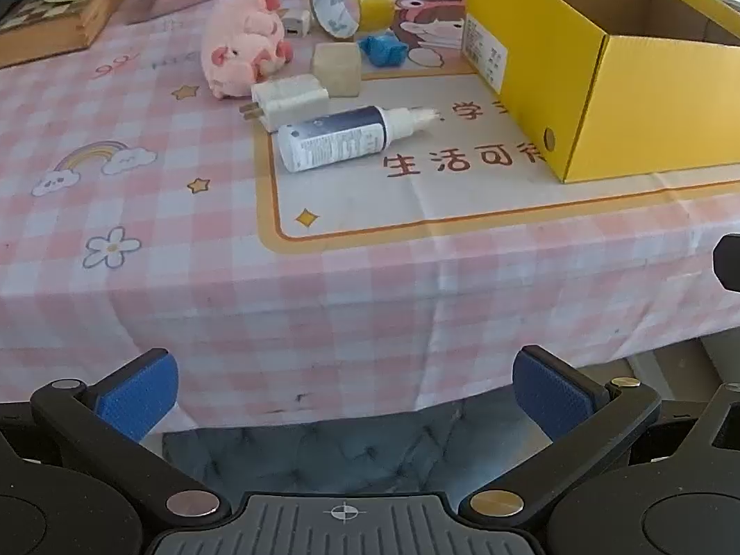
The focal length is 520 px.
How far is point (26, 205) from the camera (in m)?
0.342
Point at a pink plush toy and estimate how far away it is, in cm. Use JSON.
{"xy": [246, 46], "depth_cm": 41.1}
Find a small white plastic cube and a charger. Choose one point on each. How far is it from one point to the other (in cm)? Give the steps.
Small white plastic cube: at (335, 65), depth ≈ 42.6 cm
Charger: at (293, 99), depth ≈ 39.2 cm
Difference in the image plane ≈ 5.0 cm
Depth difference = 42.6 - 39.2 = 3.4 cm
Straight-line distance = √(difference in the image plane² + depth difference²) = √(5.0² + 3.4²) = 6.0 cm
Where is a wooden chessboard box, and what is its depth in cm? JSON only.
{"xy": [38, 30], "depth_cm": 51.4}
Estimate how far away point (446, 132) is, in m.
0.402
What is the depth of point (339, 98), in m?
0.437
